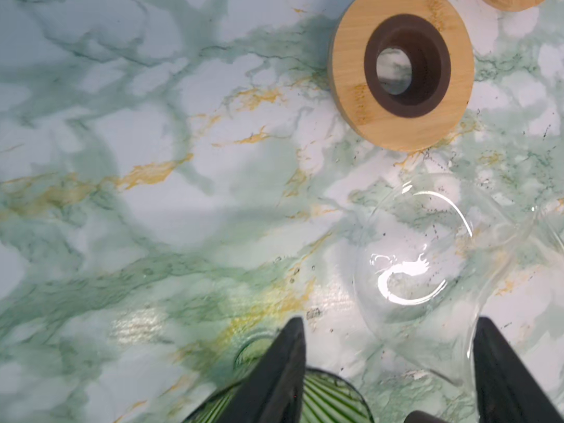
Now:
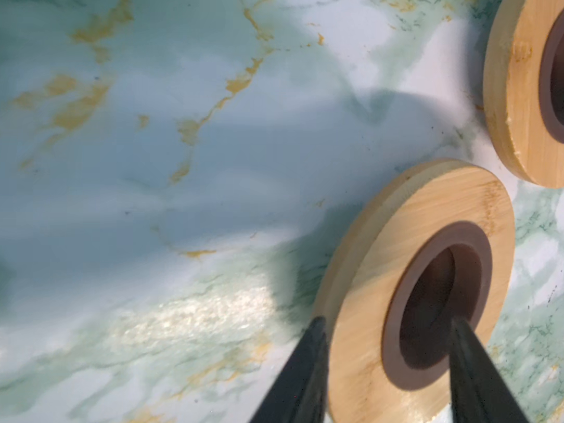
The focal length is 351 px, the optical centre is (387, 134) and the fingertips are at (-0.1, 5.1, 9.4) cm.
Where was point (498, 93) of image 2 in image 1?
out of view
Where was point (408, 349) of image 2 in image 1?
[393, 92]
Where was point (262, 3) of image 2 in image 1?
out of view
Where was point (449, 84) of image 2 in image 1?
out of view
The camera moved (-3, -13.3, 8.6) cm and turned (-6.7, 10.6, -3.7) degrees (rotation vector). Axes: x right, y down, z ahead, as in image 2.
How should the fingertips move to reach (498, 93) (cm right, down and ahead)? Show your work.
In image 1: out of view, so can't triangulate
Estimated depth ≈ 13.6 cm
Right of the camera = (x - centre x) · depth / focal length = (498 - 387) · 13.6 / 351 = 4.3 cm
Down from the camera = (y - centre y) · depth / focal length = (93 - 134) · 13.6 / 351 = -1.6 cm
From the fingertips = (right, down, depth) - fingertips = (4.3, -1.6, 13.6) - (-0.1, 5.1, 9.4) = (4.4, -6.7, 4.2) cm
Is that point where the fingertips would close? no
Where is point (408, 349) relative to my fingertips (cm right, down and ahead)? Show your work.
In image 1: (393, 92)
Lens distortion: small
Corrected for the turn = (393, 92) rotated by (6.7, -10.6, 3.7) degrees = (331, 47)
Disparity in y = 47 - 349 = -302 px
Pixels from centre = 47 - 134 = -87 px
Depth = (focal length · move down - pixels from centre · move ahead) / disparity = (351 · (-13.3) - (-87) · 8.6) / (-302) = (-4668.3 - (-748.2)) / (-302) = -3920.1 / (-302) = 13.0 cm
Right of the camera ≈ 0.8 cm
Down from the camera ≈ 7.5 cm
From the fingertips = (right, down, depth) - fingertips = (0.8, 7.5, 13.0) - (-0.1, 5.1, 9.4) = (0.9, 2.4, 3.6) cm
Is that point where the fingertips would close? no
